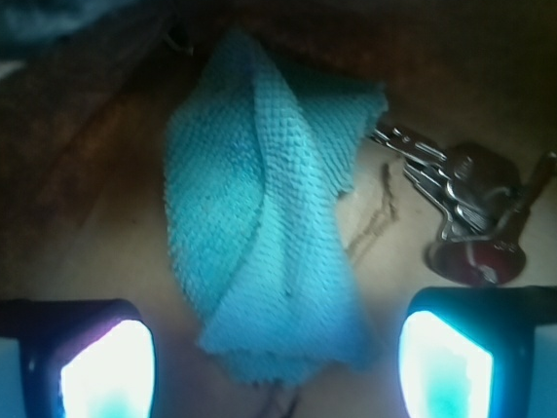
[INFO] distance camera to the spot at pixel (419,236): 13.1 centimetres
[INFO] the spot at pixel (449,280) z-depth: 12.9 centimetres
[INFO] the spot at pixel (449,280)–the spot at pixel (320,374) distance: 6.3 centimetres
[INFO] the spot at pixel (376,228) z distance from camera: 13.1 centimetres
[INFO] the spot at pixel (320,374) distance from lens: 12.1 centimetres
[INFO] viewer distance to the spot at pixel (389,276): 12.9 centimetres
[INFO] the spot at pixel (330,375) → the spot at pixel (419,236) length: 6.5 centimetres
